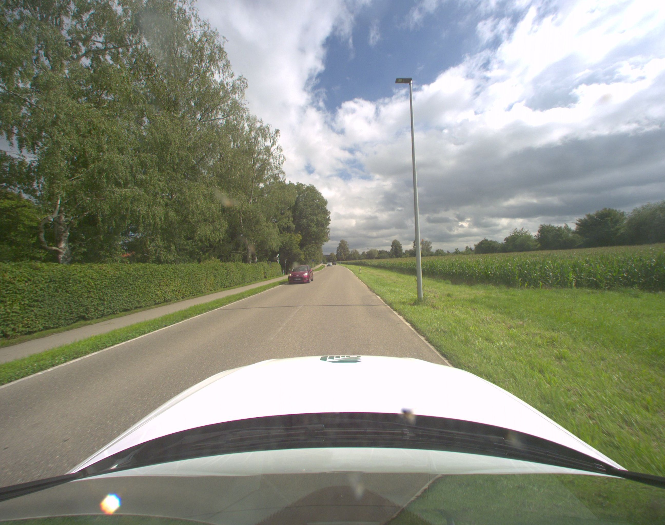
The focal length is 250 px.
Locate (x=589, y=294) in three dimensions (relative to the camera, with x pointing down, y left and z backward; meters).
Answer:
(1.41, -10.79, -10.62)

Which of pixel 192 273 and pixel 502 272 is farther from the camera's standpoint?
pixel 192 273

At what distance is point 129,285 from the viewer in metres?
12.1

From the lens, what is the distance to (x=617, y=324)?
5528 millimetres

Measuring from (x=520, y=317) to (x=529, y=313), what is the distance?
0.34m

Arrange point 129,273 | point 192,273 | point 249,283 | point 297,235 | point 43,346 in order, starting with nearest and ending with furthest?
point 43,346, point 129,273, point 192,273, point 249,283, point 297,235

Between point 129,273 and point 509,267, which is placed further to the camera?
point 509,267

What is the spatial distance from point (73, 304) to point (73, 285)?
2.41 ft

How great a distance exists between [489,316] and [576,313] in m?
2.19

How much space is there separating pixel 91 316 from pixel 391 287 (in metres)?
13.9

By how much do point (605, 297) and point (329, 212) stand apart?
5750 cm

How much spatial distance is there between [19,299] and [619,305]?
19.8 meters

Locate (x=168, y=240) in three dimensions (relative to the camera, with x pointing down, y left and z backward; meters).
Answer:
(-1.47, 12.11, -17.90)

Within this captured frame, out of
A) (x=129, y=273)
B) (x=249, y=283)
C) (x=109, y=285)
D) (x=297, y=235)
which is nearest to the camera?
(x=109, y=285)

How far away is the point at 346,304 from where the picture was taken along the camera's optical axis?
353 inches

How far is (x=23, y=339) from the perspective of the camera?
7963 mm

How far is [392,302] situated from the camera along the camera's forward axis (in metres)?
8.88

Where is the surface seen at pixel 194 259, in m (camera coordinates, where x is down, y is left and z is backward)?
(-0.13, 12.39, -21.64)

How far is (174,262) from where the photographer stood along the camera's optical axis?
1821 cm

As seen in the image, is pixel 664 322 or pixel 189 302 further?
pixel 189 302

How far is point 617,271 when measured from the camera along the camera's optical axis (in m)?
13.7

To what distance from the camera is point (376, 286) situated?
15.0 m

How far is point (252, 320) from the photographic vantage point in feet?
22.2
